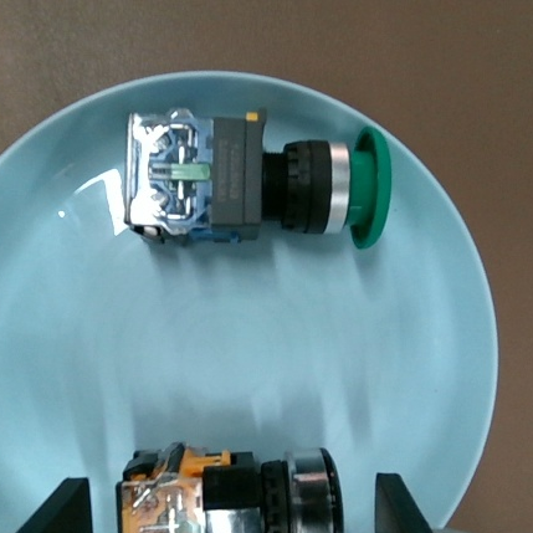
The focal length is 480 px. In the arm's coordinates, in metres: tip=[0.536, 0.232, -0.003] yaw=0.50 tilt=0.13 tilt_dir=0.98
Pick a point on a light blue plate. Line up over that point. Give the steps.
Light blue plate: pixel (76, 344)
Where the gripper would land: (235, 485)
Error right in the picture ≈ -0.053 m
Error up in the picture ≈ 0.049 m
Picture right, in the arm's axes = (cos(yaw), sin(yaw)) = (cos(0.50), sin(0.50)) = (0.878, 0.479)
Picture up, in the arm's axes = (-sin(yaw), cos(yaw)) = (-0.479, 0.878)
Move = error right × picture right + error up × picture up = -0.053 × (0.878, 0.479) + 0.049 × (-0.479, 0.878) = (-0.070, 0.018) m
Target = tip + move = (0.536, 0.232) + (-0.070, 0.018) = (0.466, 0.250) m
Distance to move = √((-0.070)² + 0.018²) = 0.072 m
Lined up already (within 0.02 m)? 0.072 ≥ 0.02, so no
